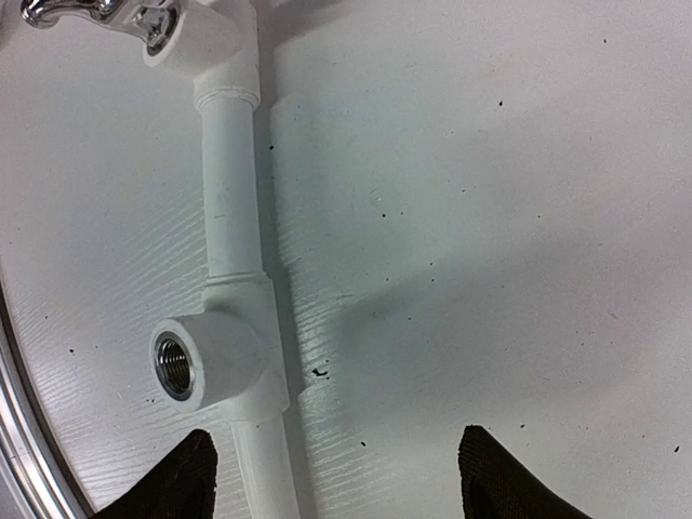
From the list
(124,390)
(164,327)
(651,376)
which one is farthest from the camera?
(124,390)

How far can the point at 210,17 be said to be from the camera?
0.14m

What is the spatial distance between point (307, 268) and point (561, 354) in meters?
0.14

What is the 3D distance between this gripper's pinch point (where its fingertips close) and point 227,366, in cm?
5.9

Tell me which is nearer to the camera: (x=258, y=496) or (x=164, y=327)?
(x=164, y=327)

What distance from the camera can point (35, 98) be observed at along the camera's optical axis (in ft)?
0.71

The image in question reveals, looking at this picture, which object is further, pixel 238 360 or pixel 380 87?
pixel 380 87

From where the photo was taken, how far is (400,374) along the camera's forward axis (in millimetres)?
173

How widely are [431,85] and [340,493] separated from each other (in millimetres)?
222

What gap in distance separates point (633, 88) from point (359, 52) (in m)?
0.17

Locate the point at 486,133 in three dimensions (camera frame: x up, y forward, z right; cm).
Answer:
(6.4, 17.1, 7.5)

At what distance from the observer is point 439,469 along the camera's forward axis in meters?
0.17

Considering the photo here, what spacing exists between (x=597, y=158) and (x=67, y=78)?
0.36 metres

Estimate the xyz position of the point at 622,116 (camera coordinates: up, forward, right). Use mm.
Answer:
(83, 160, 163)

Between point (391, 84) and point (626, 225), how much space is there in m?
0.15

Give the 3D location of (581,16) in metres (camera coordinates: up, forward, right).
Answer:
(0.152, 0.163, 0.152)

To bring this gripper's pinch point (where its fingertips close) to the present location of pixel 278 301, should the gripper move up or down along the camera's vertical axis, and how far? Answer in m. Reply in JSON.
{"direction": "up", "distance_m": 0.031}

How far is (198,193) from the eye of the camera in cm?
19.0

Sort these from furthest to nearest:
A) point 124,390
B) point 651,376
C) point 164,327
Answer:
point 124,390 → point 651,376 → point 164,327

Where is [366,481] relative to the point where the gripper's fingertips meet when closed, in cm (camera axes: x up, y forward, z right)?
(-6.6, 7.9, 1.2)

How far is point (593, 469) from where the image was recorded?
155 millimetres

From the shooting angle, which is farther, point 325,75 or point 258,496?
point 325,75

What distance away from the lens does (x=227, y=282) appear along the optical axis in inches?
6.05

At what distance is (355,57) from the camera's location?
0.18 meters

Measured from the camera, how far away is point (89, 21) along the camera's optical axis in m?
0.21

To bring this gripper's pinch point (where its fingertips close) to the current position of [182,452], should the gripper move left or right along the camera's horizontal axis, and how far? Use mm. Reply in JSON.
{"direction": "left", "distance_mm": 40}

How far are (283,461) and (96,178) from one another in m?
0.20
